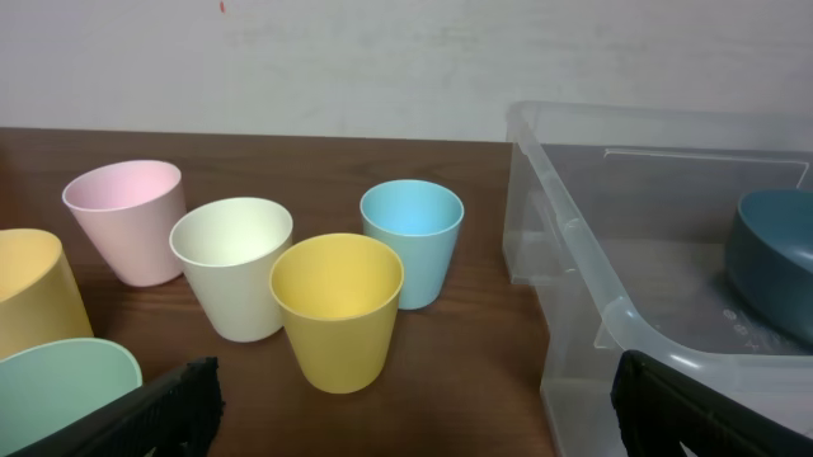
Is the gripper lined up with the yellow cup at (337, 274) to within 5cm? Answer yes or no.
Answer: No
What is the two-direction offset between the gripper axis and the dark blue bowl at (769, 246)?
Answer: It's 10.4in to the right and 2.8in down in the gripper's frame.
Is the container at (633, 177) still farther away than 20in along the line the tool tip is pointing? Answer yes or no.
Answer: No
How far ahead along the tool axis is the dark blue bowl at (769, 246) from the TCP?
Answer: Approx. 7.6in.
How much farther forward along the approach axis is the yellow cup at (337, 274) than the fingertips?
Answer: The yellow cup at (337, 274): 6.5in.
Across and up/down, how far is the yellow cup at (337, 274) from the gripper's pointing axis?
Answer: To center the yellow cup at (337, 274) on the tool axis, the gripper moves 1.9in to the left and 3.1in down.
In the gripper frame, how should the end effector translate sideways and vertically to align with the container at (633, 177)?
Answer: In the end effector's frame, pointing the fingers straight at the container at (633, 177) calls for a shift of 8.1in to the right and 2.0in down.
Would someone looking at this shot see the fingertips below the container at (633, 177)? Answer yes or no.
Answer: Yes.
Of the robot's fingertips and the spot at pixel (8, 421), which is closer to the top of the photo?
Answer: The robot's fingertips are closer to the top edge than the spot at pixel (8, 421).
